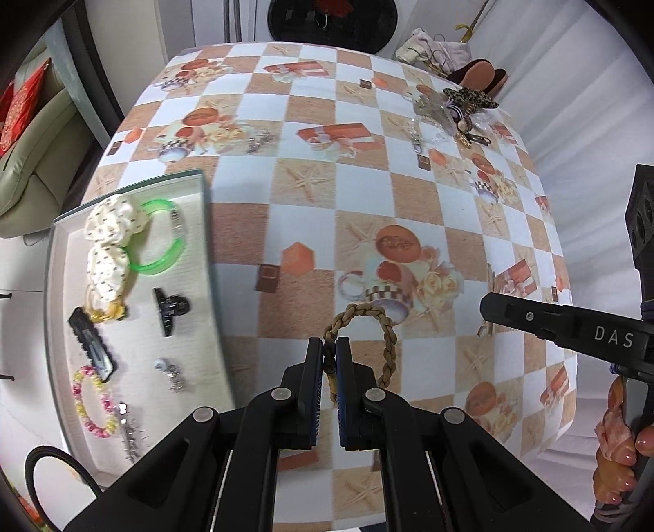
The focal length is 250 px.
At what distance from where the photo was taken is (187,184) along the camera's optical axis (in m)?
0.21

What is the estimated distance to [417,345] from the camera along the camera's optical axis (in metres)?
0.23

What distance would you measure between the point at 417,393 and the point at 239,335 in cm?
17.8

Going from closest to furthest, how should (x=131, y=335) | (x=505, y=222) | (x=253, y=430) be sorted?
(x=253, y=430), (x=131, y=335), (x=505, y=222)

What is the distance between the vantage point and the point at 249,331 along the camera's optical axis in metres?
0.21

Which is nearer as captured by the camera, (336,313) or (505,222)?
(336,313)

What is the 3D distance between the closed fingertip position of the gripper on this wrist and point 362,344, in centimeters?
10.0

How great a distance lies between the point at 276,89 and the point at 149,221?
253 millimetres

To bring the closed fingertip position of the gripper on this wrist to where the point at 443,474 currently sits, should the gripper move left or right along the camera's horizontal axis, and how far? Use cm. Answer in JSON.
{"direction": "right", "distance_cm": 3.4}

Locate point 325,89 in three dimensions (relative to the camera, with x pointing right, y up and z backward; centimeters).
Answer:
(-0.6, 28.7, -30.0)

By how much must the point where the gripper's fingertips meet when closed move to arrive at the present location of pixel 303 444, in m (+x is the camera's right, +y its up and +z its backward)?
(-0.008, -0.017, 0.063)

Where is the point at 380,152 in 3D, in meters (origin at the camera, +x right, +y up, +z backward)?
(0.064, 0.161, -0.284)

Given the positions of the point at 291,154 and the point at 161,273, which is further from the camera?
the point at 291,154

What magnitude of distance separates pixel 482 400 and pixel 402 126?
0.38 m

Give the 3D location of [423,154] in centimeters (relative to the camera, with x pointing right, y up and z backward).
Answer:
(12.9, 17.2, -30.0)

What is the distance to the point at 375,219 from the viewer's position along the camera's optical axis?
0.845ft

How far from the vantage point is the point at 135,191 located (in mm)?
187

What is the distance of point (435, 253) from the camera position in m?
0.26

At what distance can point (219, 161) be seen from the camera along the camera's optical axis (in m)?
0.24

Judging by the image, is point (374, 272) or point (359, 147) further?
point (359, 147)

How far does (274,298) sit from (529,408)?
376mm

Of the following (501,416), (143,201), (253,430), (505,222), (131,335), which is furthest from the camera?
(505,222)

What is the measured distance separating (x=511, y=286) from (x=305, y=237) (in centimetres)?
27.8

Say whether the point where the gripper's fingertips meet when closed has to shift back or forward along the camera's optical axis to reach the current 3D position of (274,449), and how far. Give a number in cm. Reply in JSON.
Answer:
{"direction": "back", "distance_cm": 7.0}

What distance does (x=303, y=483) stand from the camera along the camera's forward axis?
0.583ft

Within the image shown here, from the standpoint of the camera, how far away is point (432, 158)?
0.990 ft

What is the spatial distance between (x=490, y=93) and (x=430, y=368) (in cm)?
97.0
